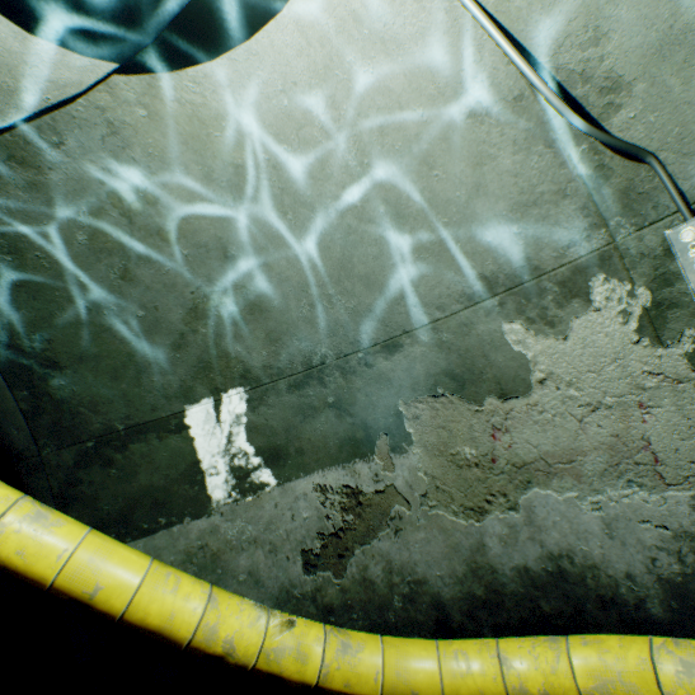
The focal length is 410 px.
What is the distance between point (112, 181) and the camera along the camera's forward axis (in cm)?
267

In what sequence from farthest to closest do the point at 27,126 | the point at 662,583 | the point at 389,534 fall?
the point at 389,534 > the point at 662,583 > the point at 27,126

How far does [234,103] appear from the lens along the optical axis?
247cm

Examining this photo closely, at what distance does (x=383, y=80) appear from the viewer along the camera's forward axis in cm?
242

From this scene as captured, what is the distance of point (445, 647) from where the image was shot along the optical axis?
9.72 feet

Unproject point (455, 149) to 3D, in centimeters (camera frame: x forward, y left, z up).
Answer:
(265, -67, 123)

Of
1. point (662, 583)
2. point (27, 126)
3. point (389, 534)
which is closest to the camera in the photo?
point (27, 126)

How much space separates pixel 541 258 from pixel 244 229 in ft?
6.93

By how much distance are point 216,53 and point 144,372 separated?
2.47m

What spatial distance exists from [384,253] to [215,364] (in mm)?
1764

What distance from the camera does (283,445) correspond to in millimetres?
3648

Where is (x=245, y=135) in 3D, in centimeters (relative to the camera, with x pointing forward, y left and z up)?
(264, 65, 135)

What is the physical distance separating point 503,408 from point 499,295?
2.78 feet

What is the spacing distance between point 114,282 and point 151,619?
8.07ft

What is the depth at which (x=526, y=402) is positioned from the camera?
119 inches

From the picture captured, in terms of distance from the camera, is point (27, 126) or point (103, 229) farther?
point (103, 229)

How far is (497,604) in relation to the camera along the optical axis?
125 inches

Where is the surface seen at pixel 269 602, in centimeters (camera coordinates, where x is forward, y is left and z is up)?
(348, 70, -229)

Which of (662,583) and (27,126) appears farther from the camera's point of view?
(662,583)

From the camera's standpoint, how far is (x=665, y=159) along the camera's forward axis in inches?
88.3

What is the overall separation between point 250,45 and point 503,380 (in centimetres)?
265

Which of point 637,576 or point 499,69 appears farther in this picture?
point 637,576

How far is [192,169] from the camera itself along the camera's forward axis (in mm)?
2746
